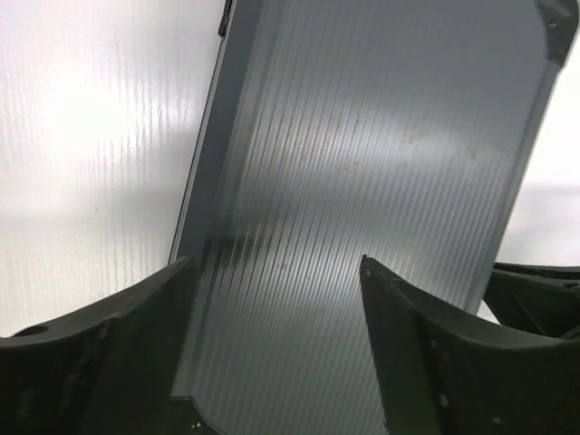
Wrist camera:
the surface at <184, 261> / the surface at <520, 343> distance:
11.4cm.
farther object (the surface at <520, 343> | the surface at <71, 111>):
The surface at <71, 111>.
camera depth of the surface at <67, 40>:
21.9cm.
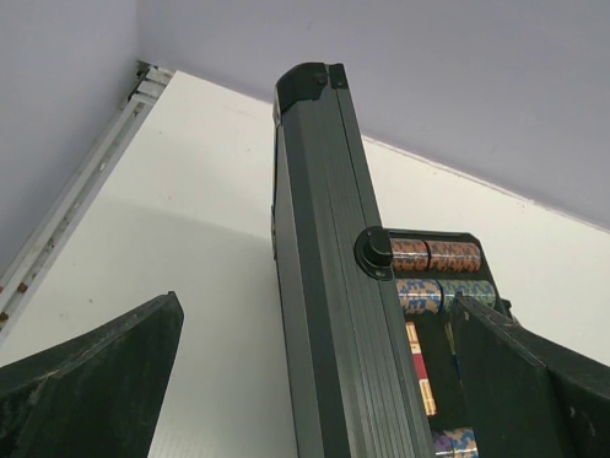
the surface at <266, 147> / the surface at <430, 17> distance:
25.5cm.
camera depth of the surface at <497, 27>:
55.4cm.
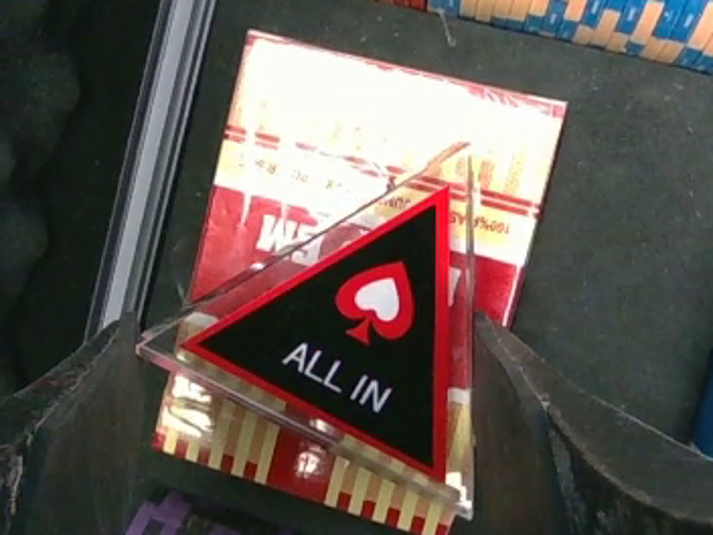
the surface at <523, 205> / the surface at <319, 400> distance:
5.4cm.
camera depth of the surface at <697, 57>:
15.0cm.
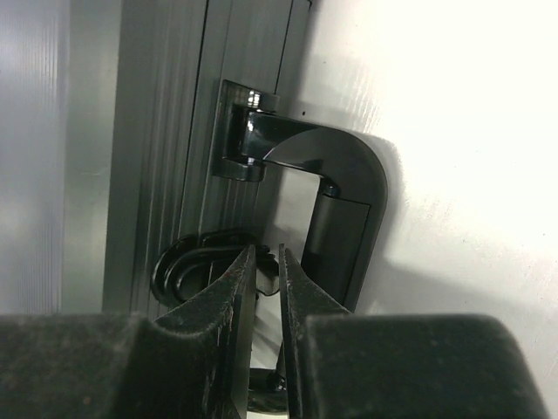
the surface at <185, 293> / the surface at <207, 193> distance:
4.0cm.
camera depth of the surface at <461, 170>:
12.1cm.
